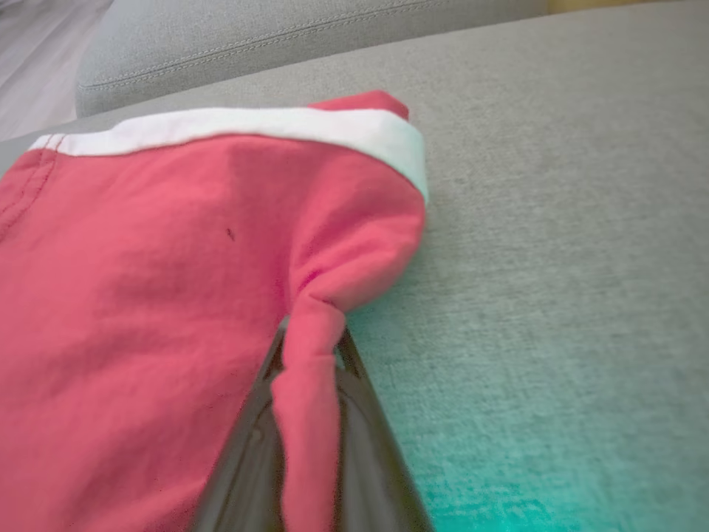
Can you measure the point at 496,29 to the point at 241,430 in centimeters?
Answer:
27.0 cm.
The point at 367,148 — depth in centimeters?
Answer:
10.7 cm.
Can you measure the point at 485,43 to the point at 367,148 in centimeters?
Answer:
16.7 cm.
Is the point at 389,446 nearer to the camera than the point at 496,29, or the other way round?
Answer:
The point at 389,446.
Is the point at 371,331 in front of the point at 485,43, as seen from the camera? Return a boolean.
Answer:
True
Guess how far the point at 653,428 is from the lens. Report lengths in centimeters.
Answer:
8.7 cm.
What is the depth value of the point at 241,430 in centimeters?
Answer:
6.2 cm.
